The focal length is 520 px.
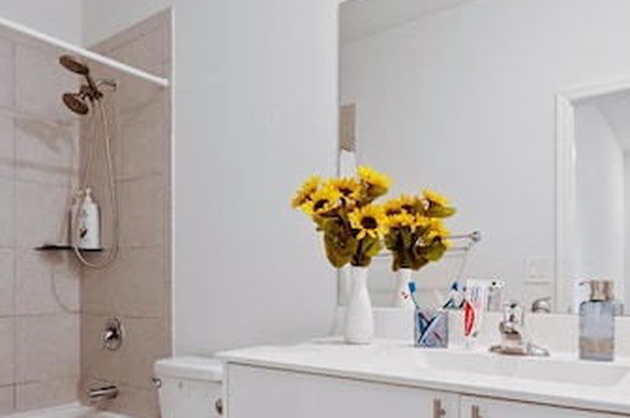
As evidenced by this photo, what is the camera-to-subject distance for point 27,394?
229 centimetres

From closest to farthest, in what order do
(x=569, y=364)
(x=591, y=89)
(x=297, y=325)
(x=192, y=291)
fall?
1. (x=569, y=364)
2. (x=591, y=89)
3. (x=297, y=325)
4. (x=192, y=291)

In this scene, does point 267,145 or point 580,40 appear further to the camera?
point 267,145

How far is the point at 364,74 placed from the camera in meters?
1.67

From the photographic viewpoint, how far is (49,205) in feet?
8.31

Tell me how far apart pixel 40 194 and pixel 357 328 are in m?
1.84

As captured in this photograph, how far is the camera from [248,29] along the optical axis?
6.56 feet

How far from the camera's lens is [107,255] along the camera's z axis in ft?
8.09

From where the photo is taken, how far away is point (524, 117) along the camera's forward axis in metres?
1.37

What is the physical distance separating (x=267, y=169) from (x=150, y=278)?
796 millimetres

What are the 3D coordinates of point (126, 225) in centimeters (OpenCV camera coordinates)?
(-86, 9, 241)

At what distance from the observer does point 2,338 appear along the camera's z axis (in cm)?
227

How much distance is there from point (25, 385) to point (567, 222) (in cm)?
231

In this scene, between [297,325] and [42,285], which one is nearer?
[297,325]

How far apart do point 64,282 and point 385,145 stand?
5.85 ft

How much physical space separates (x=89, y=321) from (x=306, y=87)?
1.61 meters

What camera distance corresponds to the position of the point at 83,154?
265cm

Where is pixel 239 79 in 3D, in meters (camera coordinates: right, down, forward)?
(-0.28, -0.46, 2.01)

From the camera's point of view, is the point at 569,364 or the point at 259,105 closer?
the point at 569,364

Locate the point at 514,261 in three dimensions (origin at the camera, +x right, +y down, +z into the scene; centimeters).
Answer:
(51, 14, 132)

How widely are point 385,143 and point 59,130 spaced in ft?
5.83

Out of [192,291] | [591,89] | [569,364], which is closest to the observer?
[569,364]

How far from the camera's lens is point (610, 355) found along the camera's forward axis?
41.3 inches
